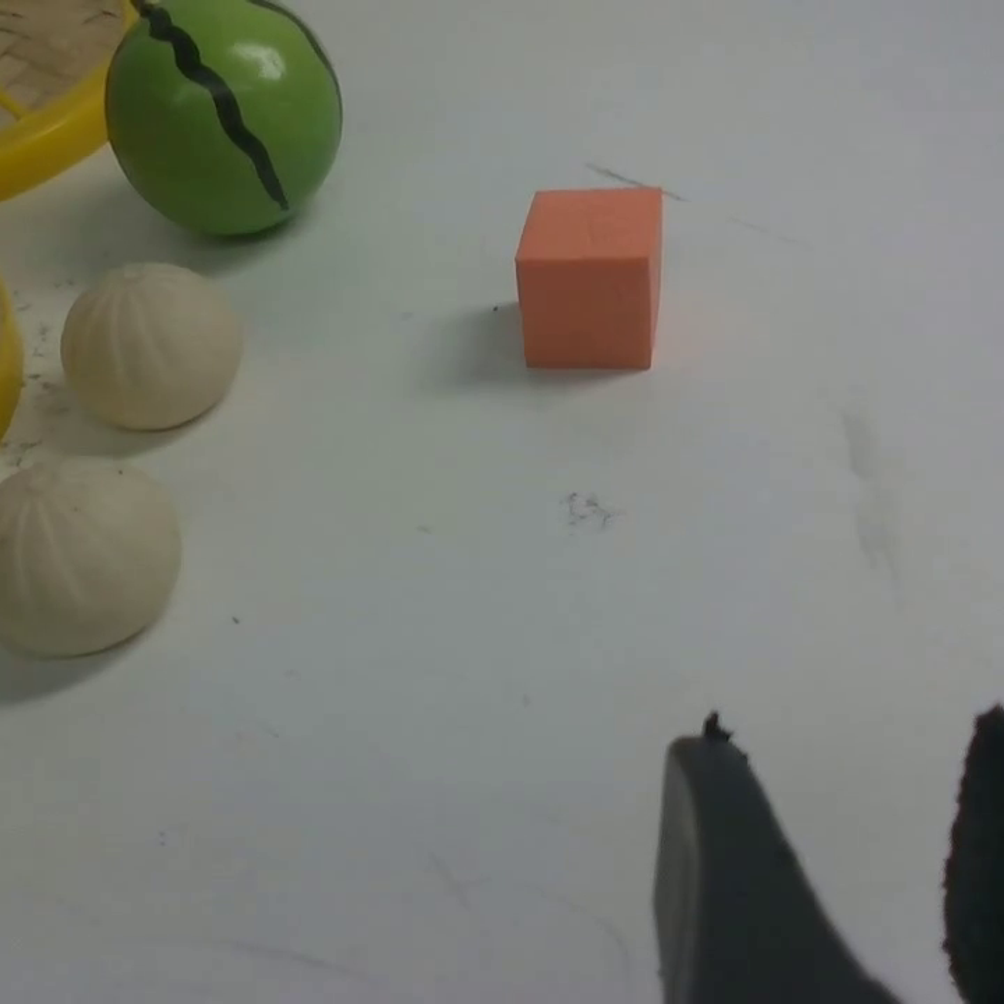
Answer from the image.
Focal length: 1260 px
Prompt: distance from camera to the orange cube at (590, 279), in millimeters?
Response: 324 millimeters

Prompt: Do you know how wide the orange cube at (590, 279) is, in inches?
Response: 1.4 inches

